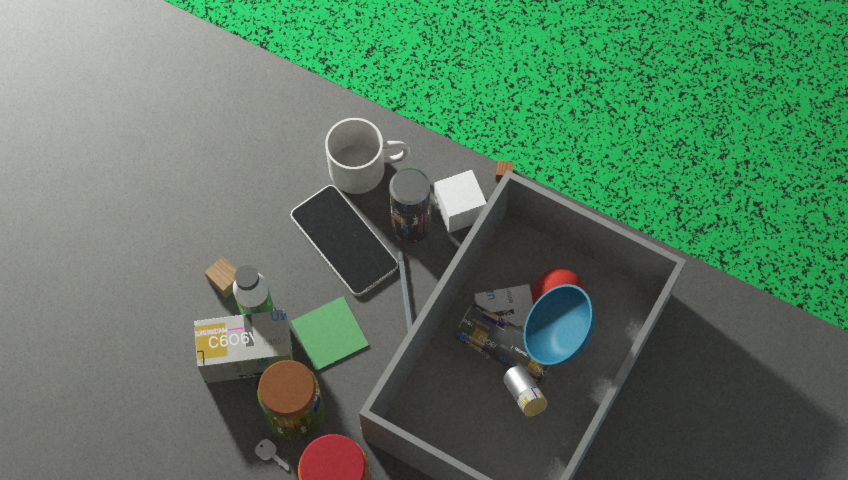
true distance the block at (459, 200) to the mug at (359, 155): 0.6 feet
true distance the jar at (291, 400) to the spot at (309, 314): 0.6 feet
true distance the spot at (595, 226) to the spot at (625, 17): 4.5 feet
true distance the spot at (562, 207) to the spot at (203, 333): 1.6 feet
true distance the spot at (187, 261) to the spot at (427, 309): 1.2 feet
depth at the block at (459, 200): 6.2 feet
foreground pick, the spot at (625, 17) vs the mug at (359, 155): the mug at (359, 155)
